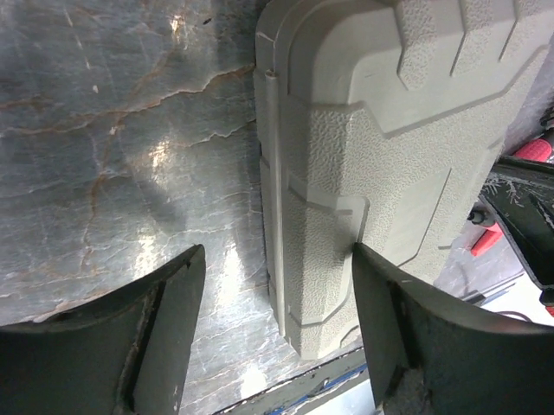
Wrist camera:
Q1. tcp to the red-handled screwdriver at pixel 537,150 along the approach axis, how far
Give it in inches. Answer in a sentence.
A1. Ignoring sideways offset, the red-handled screwdriver at pixel 537,150 is ahead of the fingertips along the tool axis by 5.9 in.

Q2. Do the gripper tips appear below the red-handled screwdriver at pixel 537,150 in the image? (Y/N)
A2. Y.

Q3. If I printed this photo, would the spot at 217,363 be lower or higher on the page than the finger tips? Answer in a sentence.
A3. In the photo, the spot at 217,363 appears lower than the finger tips.

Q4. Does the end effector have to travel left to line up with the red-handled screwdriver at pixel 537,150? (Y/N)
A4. N

